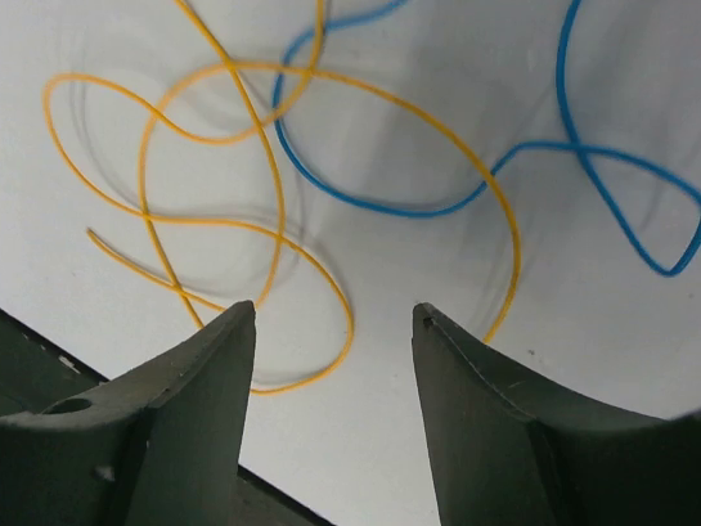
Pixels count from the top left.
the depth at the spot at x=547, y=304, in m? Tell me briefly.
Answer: The z-distance from the camera to the spot at x=547, y=304 is 0.154 m.
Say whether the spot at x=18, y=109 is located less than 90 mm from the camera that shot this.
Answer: No
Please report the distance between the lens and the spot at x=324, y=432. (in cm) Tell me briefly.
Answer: The camera sees the spot at x=324, y=432 at a depth of 21.6 cm.
